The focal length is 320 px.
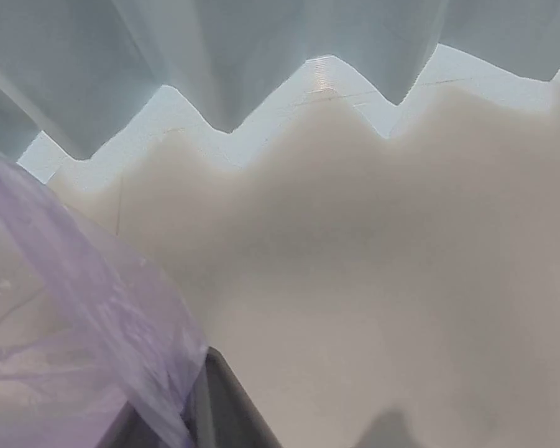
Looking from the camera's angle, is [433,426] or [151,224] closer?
[433,426]

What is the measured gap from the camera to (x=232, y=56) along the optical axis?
28.2 centimetres

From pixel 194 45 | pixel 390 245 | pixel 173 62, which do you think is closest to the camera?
pixel 194 45

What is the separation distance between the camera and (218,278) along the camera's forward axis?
1.114 ft

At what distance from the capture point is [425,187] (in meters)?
0.364

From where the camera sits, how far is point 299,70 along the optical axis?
40.2 cm

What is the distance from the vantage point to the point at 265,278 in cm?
33.7

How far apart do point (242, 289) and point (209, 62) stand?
0.227 meters

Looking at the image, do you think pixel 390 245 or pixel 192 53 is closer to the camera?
pixel 192 53

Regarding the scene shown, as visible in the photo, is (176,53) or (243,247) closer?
(176,53)

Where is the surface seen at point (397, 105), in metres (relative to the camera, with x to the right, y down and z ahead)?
(0.145, -0.136, 0.371)

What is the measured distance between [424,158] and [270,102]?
20.9cm

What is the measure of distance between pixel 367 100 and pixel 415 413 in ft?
1.178

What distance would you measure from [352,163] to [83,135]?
0.334m

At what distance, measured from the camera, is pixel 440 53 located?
403 mm

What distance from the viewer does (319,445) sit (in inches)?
10.85

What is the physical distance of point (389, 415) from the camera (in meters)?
0.282

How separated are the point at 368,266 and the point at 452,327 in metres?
0.104

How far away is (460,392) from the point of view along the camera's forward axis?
11.22 inches

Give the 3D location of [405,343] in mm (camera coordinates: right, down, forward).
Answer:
(124, 114, 306)

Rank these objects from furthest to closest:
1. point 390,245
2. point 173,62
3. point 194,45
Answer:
point 390,245
point 173,62
point 194,45

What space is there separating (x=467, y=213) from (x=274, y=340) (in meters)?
0.248

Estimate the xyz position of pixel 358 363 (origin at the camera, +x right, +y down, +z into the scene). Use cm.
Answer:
(7.8, 13.1, 30.2)
